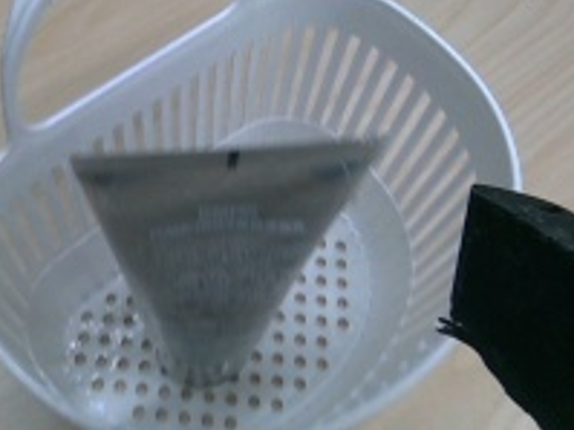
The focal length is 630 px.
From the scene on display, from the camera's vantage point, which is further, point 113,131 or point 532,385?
point 113,131

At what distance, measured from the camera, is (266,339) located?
0.834 feet

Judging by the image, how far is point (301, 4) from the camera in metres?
0.214

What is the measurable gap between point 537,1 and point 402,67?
194 mm

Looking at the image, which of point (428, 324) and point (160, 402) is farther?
point (160, 402)

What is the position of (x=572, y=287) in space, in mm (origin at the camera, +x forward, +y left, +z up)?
(85, -34, -9)

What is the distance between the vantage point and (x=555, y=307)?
0.288 ft

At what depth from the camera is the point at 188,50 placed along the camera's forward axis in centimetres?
19.6

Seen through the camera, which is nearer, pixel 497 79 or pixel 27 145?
pixel 27 145

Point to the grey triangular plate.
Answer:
(226, 249)

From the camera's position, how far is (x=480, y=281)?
0.100 metres

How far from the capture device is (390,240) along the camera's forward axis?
10.29 inches

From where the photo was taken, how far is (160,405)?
0.775 ft

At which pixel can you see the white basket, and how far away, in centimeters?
(445,105), 21.3 centimeters

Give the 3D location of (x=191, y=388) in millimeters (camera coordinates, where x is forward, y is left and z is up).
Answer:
(241, 37, -66)

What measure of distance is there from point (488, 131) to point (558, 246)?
11.7cm

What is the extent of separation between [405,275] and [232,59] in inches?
4.06

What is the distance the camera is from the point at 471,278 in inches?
4.01

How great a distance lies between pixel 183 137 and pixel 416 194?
8.8cm
